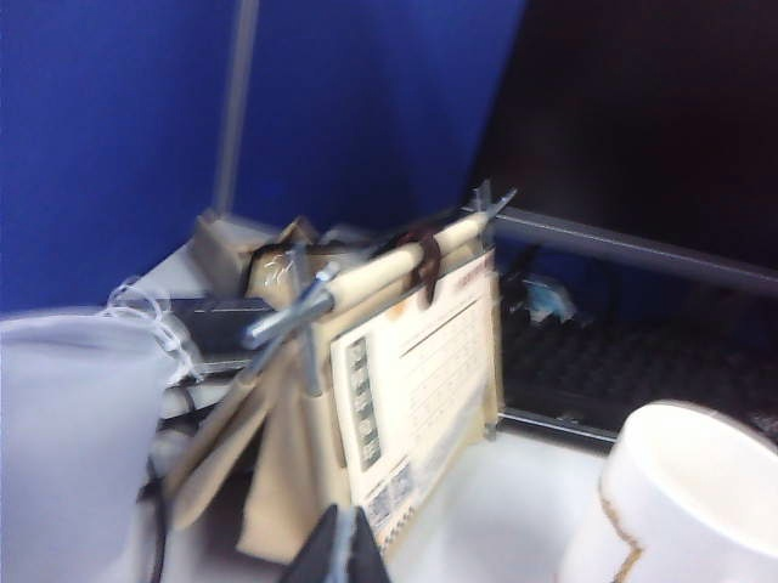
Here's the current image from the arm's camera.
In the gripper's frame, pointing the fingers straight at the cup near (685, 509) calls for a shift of 4 in right and 3 in down.
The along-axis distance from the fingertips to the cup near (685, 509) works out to 3 in.
